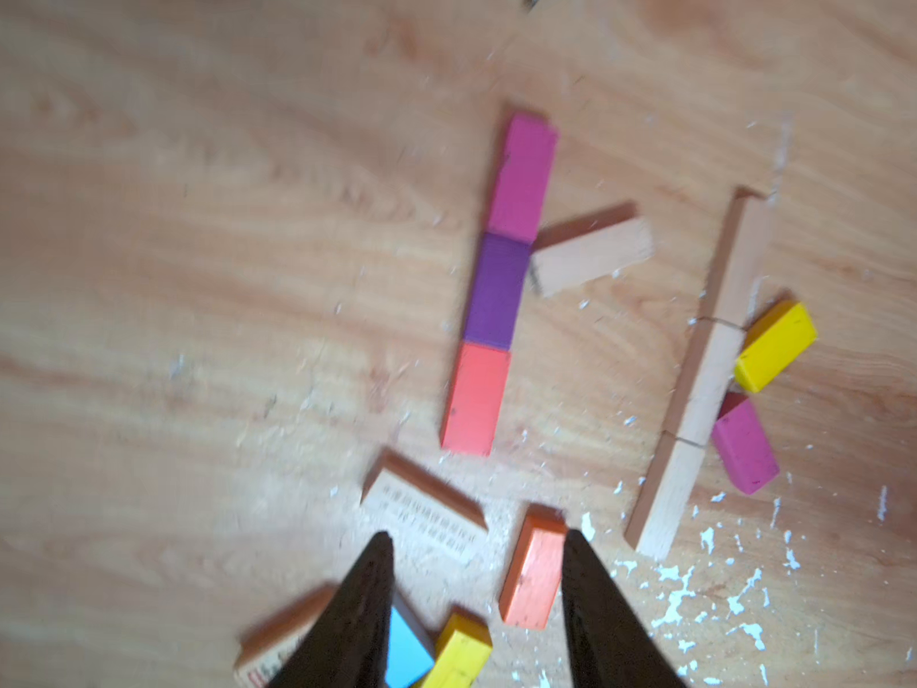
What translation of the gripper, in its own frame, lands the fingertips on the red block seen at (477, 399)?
right 0.1 centimeters, down 4.5 centimeters, forward 12.0 centimeters
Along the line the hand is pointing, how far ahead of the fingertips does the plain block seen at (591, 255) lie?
15.9 centimeters
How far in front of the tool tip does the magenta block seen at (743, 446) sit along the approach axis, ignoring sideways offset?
13.6 centimeters
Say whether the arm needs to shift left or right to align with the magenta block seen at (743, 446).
right
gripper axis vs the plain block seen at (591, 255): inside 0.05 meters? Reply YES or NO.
NO
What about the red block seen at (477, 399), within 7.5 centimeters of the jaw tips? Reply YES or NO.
NO
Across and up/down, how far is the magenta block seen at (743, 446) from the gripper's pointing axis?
right 17.9 centimeters, down 9.3 centimeters
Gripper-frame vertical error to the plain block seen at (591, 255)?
up 2.3 centimeters
